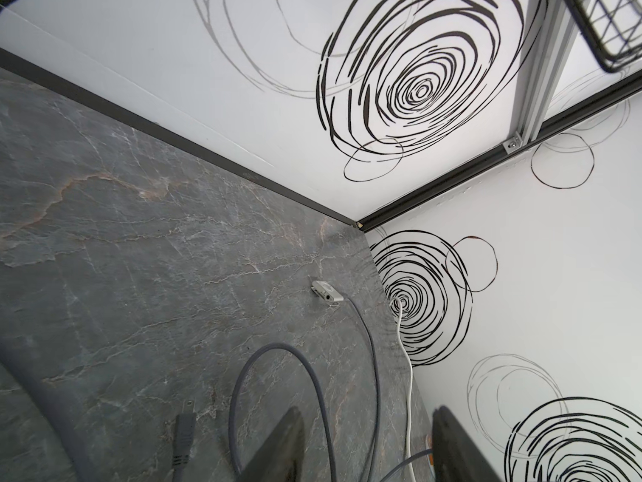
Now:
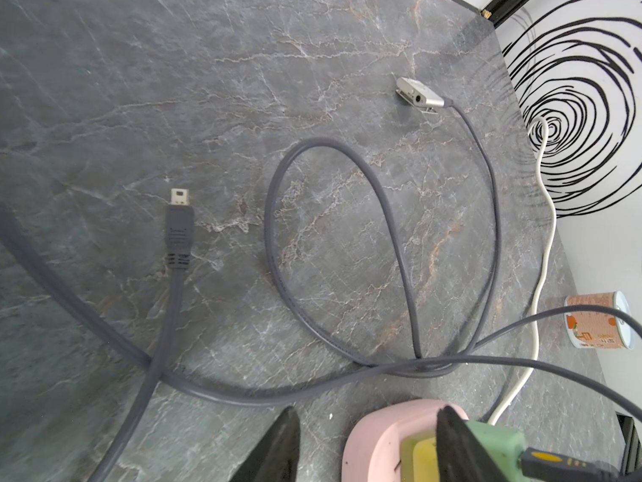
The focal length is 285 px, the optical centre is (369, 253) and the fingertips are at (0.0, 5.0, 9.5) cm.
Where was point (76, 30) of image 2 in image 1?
[123, 275]
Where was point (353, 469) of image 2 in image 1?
out of view
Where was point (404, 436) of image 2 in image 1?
out of view
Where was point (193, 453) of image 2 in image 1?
out of view
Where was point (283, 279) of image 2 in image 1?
[238, 456]
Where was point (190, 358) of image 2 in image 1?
out of view
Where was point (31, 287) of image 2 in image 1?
out of view
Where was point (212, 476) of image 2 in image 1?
out of view
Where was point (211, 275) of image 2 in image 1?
[188, 463]
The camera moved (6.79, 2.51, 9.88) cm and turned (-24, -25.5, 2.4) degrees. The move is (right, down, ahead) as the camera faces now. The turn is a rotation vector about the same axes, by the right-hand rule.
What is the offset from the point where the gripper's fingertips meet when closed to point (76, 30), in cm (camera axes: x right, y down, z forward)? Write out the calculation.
In image 1: (123, 275)
Lens distortion: small
With the camera's turn undone = (123, 275) rotated by (24, 25.5, -2.4) degrees = (285, 165)
Shift in x = 285 - 76 = 209 px
Pixels from centre = 285 - 369 = -84 px
Depth = (focal length * move right - pixels from centre * move ahead) / shift = (285 * 6.79 - (-84) * 9.88) / 209 = (1935.15 - (-829.92)) / 209 = 2765.07 / 209 = 13.2 cm
Right of the camera: about -13.6 cm
Down from the camera: about -9.7 cm
Offset = (right, down, depth) - fingertips = (-13.6, -9.7, 13.2) - (0.0, 5.0, 9.5) = (-13.6, -14.7, 3.7) cm
Between the fingers? no
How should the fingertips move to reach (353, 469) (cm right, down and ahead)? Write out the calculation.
In image 1: out of view, so can't triangulate
Estimated depth: about 16.2 cm
Right of the camera: about -0.9 cm
Down from the camera: about 11.5 cm
Offset = (right, down, depth) - fingertips = (-0.9, 11.5, 16.2) - (0.0, 5.0, 9.5) = (-0.9, 6.5, 6.7) cm
Between the fingers? no
